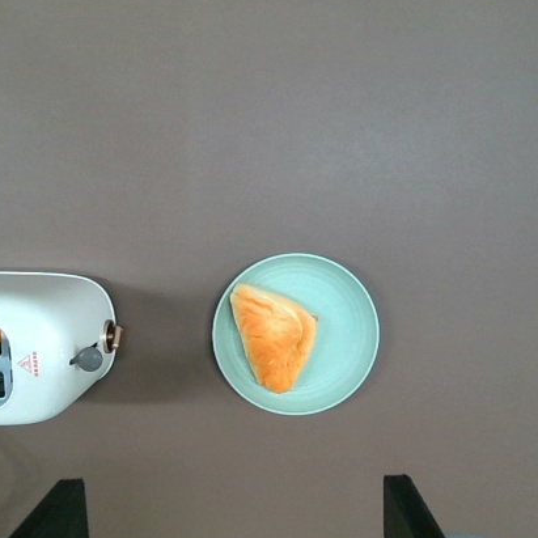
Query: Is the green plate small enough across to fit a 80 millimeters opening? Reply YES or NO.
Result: NO
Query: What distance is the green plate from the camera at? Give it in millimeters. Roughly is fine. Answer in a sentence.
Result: The green plate appears at a camera distance of 603 millimeters.
